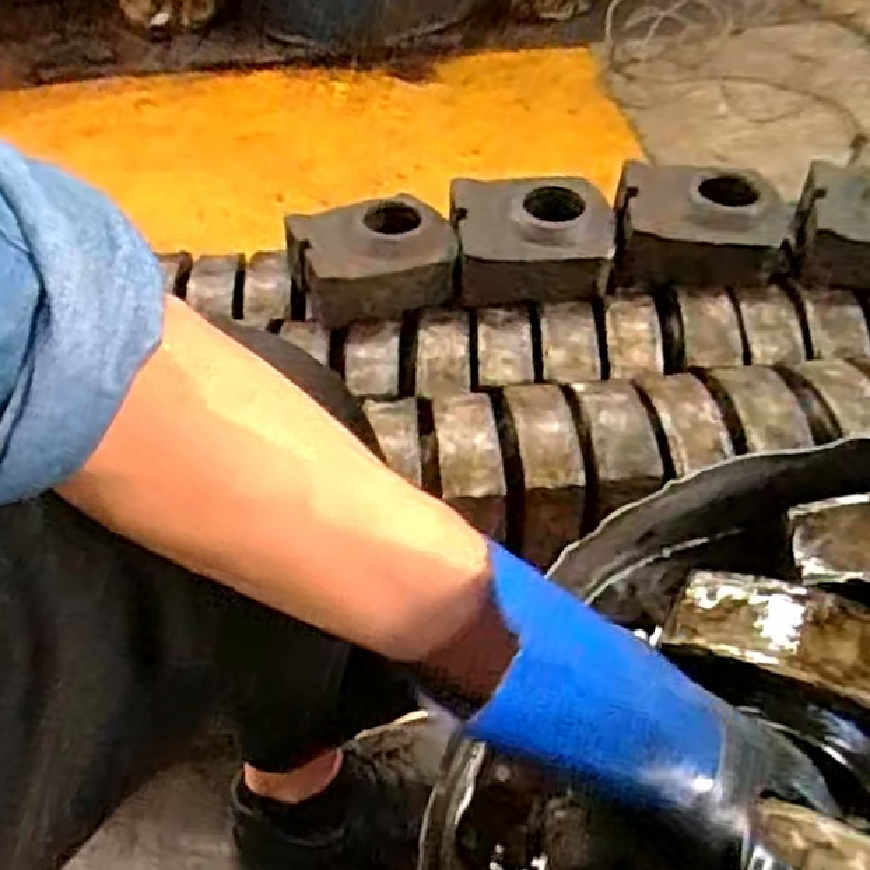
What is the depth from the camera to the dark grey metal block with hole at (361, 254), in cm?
112.1
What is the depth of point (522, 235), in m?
1.08
